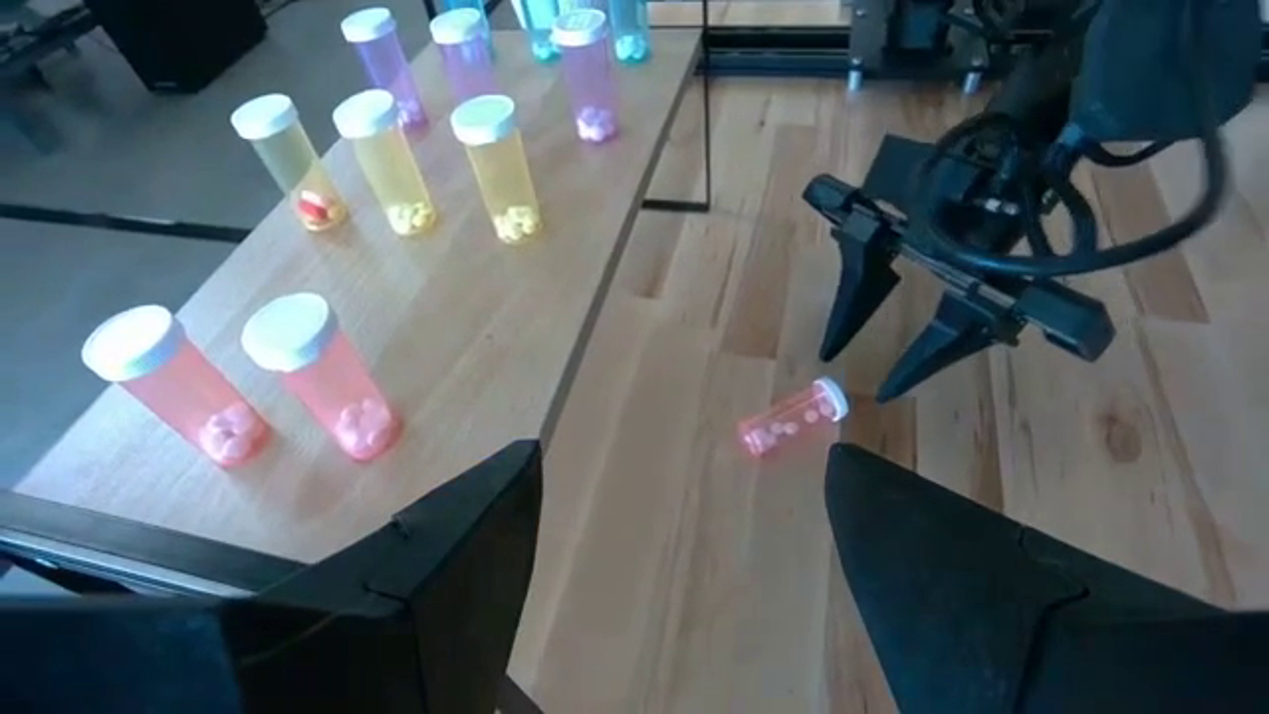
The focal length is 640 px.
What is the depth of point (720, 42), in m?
0.691
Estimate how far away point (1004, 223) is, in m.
0.315
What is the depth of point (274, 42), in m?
3.033
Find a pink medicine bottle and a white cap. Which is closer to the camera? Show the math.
Pink medicine bottle: at (817, 407), depth ≈ 39.9 cm
White cap: at (292, 326), depth ≈ 19.2 cm
Compare the depths: 19.2 < 39.9
Closer: white cap
